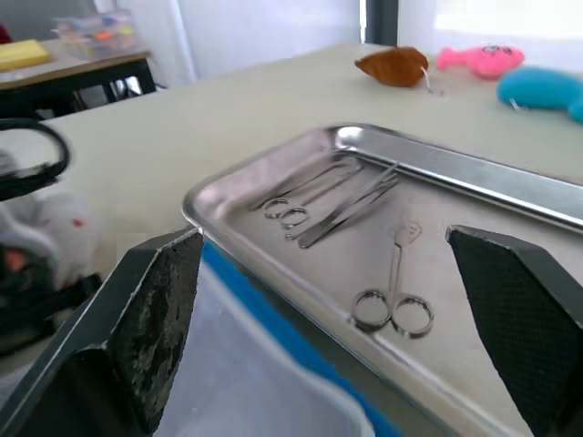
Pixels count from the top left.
The surface at (511,218) sits 237 millimetres from the camera.
The surface at (417,216) has a depth from the camera of 249 millimetres.
Of the surface at (367,248) and the surface at (565,87), the one farther from the camera is the surface at (565,87).
Seen from the camera, the surface at (240,360) lies at a depth of 166 millimetres.
Of the surface at (345,170) and the surface at (38,171), the one in front from the camera's view is the surface at (38,171).
